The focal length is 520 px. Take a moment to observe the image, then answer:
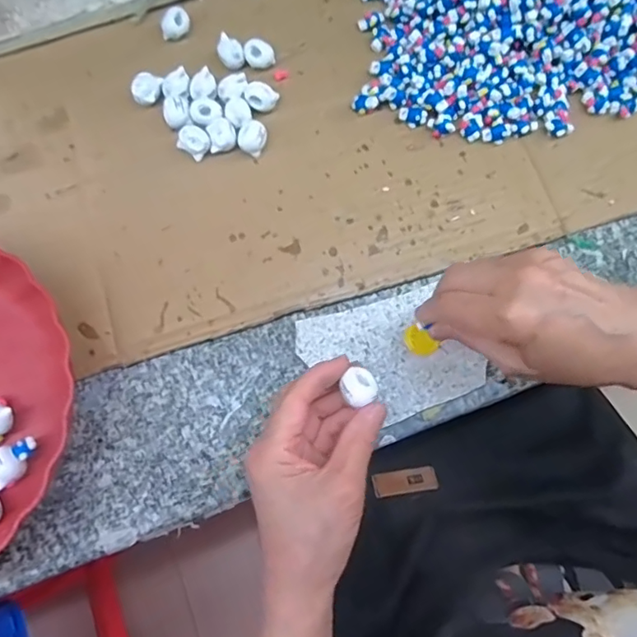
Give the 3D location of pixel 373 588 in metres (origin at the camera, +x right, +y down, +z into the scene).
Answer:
(0.042, 0.208, 0.405)

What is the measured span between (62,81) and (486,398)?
437 millimetres

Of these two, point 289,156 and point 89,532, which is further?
point 289,156

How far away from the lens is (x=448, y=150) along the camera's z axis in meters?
0.431

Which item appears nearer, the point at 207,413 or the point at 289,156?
the point at 207,413

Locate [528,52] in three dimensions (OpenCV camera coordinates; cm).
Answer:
(17.6, -22.4, 43.8)

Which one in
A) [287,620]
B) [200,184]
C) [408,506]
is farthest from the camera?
[408,506]

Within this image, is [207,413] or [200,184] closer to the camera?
[207,413]

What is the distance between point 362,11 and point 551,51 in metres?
0.167

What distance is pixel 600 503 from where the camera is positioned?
43.2cm

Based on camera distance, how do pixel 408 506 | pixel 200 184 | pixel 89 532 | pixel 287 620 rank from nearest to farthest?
pixel 287 620 → pixel 89 532 → pixel 200 184 → pixel 408 506

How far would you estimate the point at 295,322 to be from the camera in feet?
1.281

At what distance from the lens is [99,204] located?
1.361 ft

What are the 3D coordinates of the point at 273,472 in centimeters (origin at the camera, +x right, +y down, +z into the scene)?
(-2.5, 8.4, 28.4)

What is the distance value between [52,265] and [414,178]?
0.295 metres

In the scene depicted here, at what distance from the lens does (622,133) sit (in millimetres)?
438

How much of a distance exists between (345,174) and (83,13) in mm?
275

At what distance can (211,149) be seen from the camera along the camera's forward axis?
416mm

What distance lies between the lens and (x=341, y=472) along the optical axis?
290mm

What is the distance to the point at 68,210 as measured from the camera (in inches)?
16.28

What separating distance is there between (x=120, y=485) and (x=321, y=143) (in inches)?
12.08

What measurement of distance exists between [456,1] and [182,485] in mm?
436

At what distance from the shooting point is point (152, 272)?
1.310 ft
